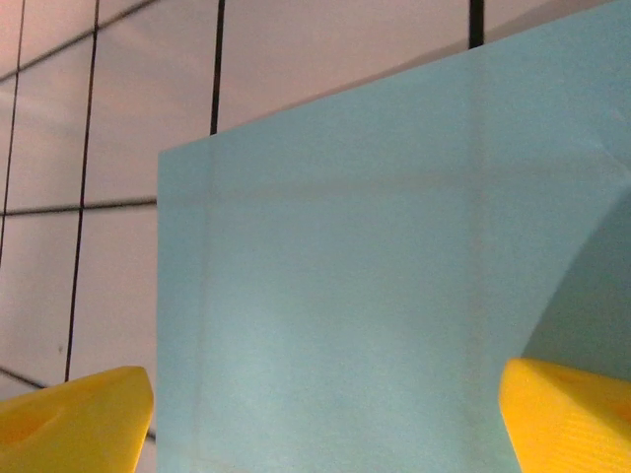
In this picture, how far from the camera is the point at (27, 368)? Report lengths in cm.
23
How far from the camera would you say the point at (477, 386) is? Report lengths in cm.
10
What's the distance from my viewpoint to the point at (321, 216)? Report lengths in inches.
5
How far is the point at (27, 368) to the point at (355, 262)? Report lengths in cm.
22
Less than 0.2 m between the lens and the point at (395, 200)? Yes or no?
yes
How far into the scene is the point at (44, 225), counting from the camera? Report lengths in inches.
9
